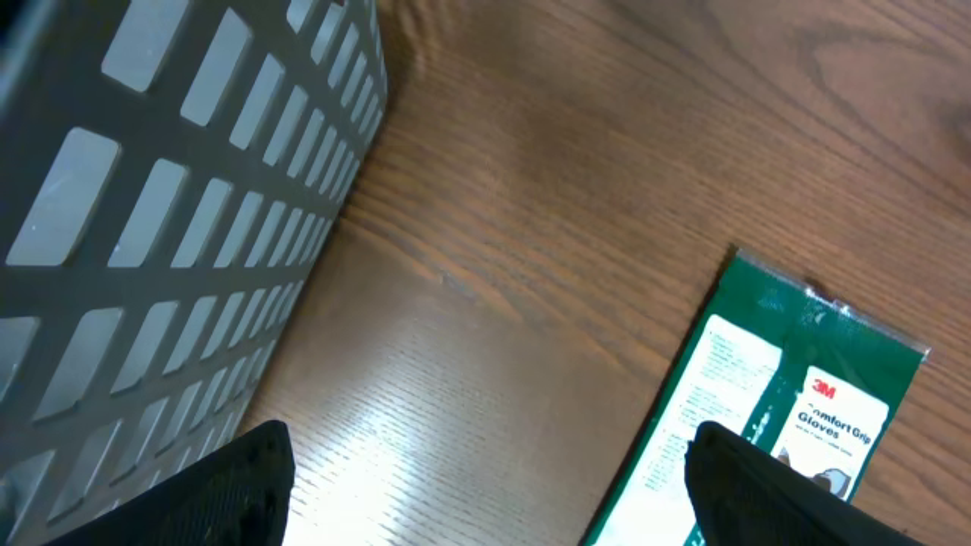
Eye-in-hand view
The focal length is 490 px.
<question>Which of the image's two halves, right or left, should you print if you want the light green packet at (794, 372) out of the print? Return JSON.</question>
<answer>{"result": "left"}</answer>
<question>In a horizontally flipped, selfie-style version of this photo, is the light green packet at (794, 372) on the left or right? Return JSON.</question>
<answer>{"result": "left"}</answer>
